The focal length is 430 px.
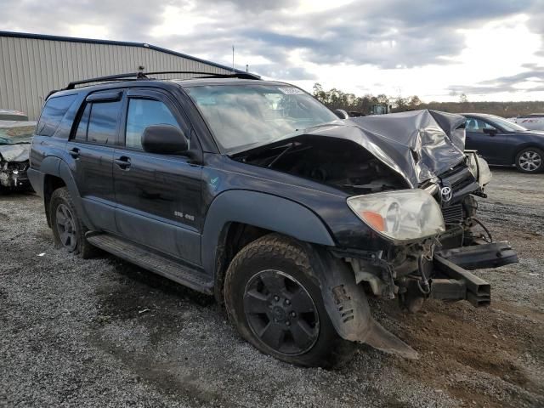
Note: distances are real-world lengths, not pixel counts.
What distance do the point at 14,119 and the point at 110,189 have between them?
8680mm

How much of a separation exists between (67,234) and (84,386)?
9.66 feet

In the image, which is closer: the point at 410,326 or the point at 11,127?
the point at 410,326

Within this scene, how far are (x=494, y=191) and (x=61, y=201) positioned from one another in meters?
7.88

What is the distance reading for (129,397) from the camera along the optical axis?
2586 mm

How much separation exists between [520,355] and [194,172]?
2.62 m

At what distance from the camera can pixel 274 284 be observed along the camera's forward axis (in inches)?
110

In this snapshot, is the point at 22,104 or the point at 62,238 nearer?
the point at 62,238

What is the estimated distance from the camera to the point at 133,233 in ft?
13.0

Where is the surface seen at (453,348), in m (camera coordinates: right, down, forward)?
(1.28, 1.02, 3.06)

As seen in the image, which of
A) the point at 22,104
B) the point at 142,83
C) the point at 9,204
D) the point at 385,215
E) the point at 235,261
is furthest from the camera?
the point at 22,104

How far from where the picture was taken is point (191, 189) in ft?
10.6

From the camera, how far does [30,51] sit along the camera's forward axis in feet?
60.7

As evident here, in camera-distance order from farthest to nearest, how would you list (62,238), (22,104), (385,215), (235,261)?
(22,104), (62,238), (235,261), (385,215)

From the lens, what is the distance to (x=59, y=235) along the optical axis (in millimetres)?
5359

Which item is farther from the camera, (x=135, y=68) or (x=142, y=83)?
(x=135, y=68)

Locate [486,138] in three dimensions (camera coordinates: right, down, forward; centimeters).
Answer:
(578, -175, 1170)

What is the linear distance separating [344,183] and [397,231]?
2.06 feet

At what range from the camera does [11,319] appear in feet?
11.8

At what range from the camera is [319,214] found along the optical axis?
251cm

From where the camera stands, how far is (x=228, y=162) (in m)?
3.05

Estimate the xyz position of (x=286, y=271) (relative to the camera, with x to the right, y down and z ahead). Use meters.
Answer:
(0.09, 0.42, 2.71)

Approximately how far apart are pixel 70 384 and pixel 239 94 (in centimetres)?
249
